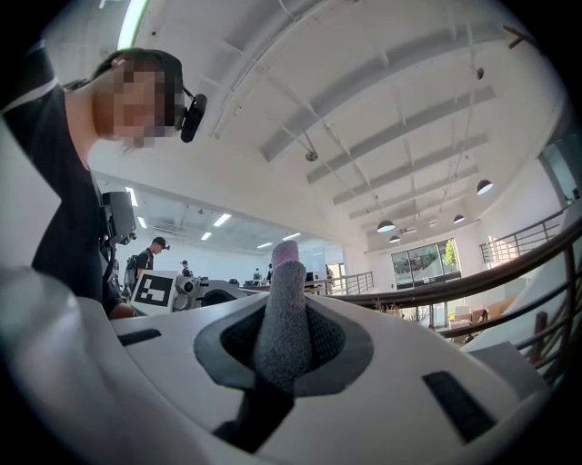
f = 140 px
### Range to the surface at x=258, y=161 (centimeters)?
Somewhere near 274.4 cm.

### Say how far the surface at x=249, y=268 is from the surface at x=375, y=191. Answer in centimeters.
~639.7 cm

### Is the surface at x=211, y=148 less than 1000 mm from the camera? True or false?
false

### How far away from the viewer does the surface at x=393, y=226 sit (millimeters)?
About 3258 mm from the camera.

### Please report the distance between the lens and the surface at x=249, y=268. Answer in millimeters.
About 6607 mm.

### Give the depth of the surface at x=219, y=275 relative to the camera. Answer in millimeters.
The depth is 5895 mm.

